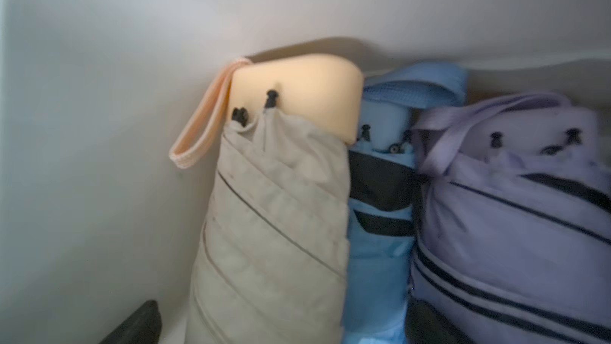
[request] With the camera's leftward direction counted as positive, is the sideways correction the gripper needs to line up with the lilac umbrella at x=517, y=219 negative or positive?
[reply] negative
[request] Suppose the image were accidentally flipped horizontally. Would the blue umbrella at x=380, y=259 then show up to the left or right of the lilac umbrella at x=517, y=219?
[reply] right
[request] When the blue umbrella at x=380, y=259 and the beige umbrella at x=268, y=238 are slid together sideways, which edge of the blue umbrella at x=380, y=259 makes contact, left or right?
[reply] left
